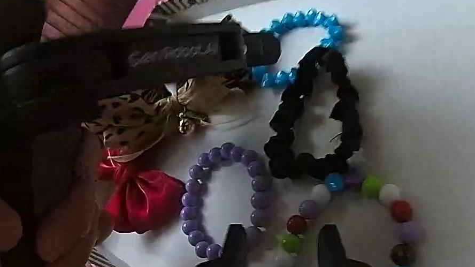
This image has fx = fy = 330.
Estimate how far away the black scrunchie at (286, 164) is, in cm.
16.8
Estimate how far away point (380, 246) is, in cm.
13.3
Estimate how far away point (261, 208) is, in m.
0.168
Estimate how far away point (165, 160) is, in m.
0.228
